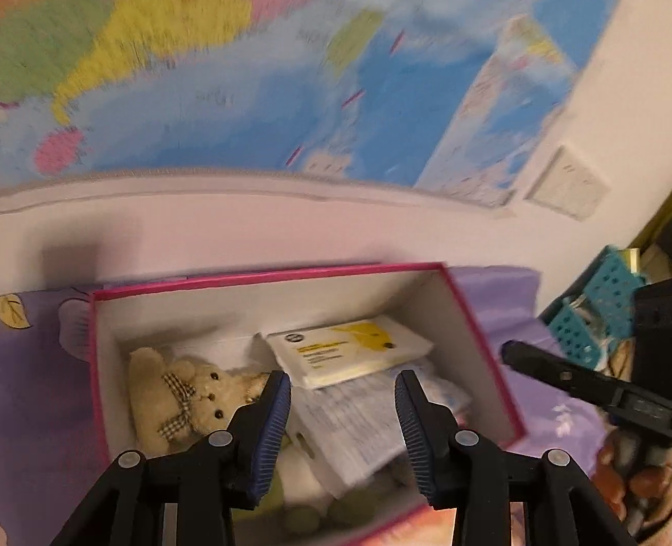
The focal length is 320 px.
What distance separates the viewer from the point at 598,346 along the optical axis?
0.641 metres

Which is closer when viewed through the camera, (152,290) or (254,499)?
(254,499)

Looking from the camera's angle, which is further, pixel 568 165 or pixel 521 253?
pixel 521 253

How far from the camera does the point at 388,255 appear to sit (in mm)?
330

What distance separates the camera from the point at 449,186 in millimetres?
278

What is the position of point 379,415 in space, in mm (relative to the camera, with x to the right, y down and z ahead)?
(31, 100, 205)

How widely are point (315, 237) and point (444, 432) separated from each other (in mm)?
217

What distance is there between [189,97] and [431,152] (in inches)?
7.31

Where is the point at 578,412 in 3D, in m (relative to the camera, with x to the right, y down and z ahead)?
(0.385, 0.213, 0.355)

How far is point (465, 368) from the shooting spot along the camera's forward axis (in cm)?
25.7

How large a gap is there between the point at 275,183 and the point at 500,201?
25.6 cm

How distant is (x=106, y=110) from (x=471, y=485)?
0.222 meters

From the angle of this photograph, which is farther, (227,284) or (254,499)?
(227,284)

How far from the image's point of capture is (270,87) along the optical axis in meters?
0.158

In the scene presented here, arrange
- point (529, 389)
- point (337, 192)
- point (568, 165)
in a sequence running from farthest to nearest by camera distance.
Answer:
point (529, 389) → point (568, 165) → point (337, 192)

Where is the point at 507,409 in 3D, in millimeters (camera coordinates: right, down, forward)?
(142, 111, 216)

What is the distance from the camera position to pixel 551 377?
14.3 centimetres

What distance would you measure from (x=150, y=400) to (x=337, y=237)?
0.666 feet

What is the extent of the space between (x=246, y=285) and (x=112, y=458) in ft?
0.447

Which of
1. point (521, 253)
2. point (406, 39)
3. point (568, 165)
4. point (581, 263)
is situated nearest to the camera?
point (406, 39)

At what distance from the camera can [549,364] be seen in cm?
14.5

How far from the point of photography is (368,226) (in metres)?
0.285

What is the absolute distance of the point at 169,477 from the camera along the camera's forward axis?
5.7 cm
